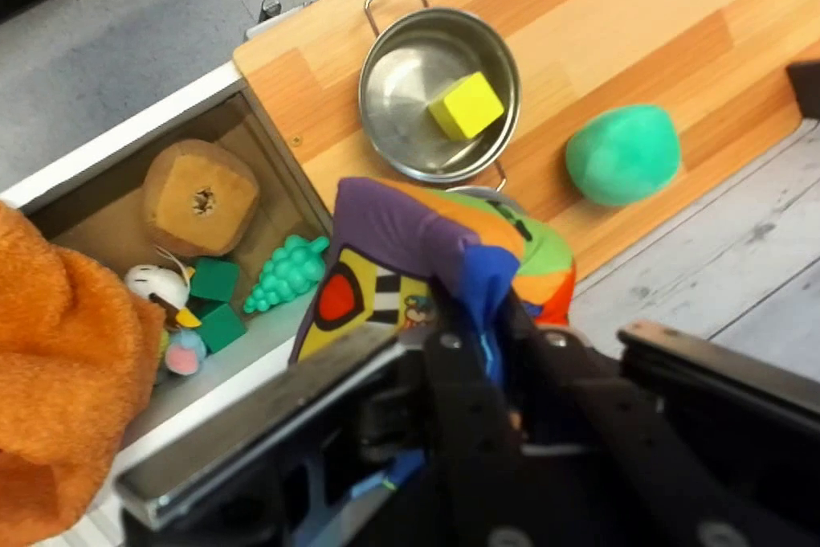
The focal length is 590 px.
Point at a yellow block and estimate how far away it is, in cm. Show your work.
Location: (465, 110)
Endpoints: (441, 127), (492, 88)
Size in the image = sqrt((492 - 441)^2 + (127 - 88)^2) = 64 px
Real size: about 3.7 cm
Depth = focal length * real size / size in the image = 590 * 3.7 / 64 = 34.1 cm
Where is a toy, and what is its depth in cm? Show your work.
Location: (294, 268)
Endpoints: (255, 310), (324, 237)
Size in the image = sqrt((324 - 255)^2 + (310 - 237)^2) = 100 px
Real size: about 7.3 cm
Depth = focal length * real size / size in the image = 590 * 7.3 / 100 = 43.1 cm
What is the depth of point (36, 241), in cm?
31.9
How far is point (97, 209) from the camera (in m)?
0.40
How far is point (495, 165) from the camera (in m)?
0.39
